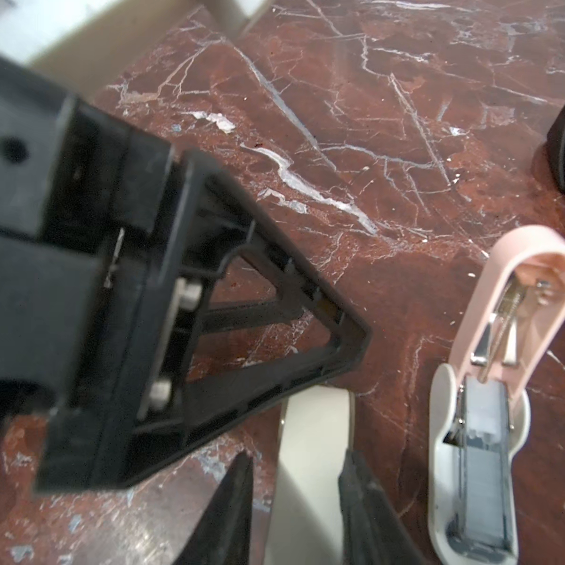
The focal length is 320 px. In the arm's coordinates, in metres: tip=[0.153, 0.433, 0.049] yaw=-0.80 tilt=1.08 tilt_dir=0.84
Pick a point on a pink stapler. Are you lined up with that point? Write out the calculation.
Pink stapler: pixel (533, 279)
Spot straight below the gripper: (291, 468)
Offset right in the image ≈ 0.077 m
Offset up in the image ≈ 0.044 m
Image right, in the arm's axes = (cos(yaw), sin(yaw)) = (cos(-0.80), sin(-0.80)) = (0.697, -0.717)
Image up, in the arm's axes = (-sin(yaw), cos(yaw)) = (0.717, 0.697)
Move = offset right × image right + offset up × image up = 0.077 × (0.697, -0.717) + 0.044 × (0.717, 0.697) = (0.085, -0.025) m
Goal = tip + move = (0.153, 0.433) + (0.085, -0.025) = (0.238, 0.408) m
Length of the move = √(0.085² + (-0.025)²) = 0.089 m
Lined up (within 0.02 m)? 0.089 ≥ 0.02, so no
